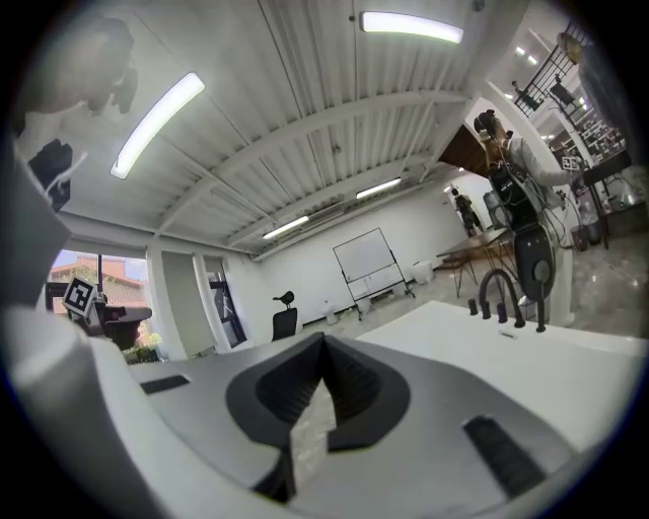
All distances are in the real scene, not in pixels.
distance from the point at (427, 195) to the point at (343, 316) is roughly 4.55m
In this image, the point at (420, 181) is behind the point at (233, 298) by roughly 0.52m.
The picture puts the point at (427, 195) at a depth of 4.12m.
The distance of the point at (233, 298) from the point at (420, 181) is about 6.12m.
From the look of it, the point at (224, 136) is 1.27m from the camera.
